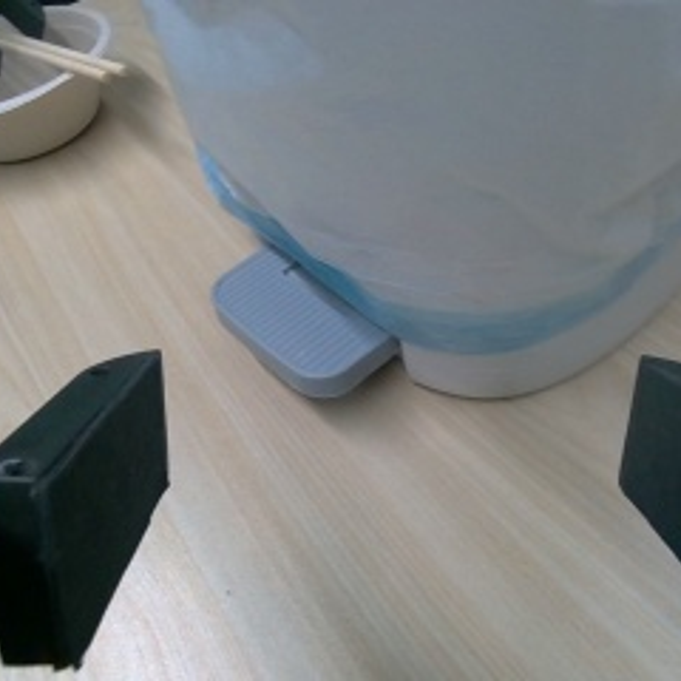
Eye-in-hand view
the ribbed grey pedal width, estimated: 0.033 metres
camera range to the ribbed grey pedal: 0.196 metres
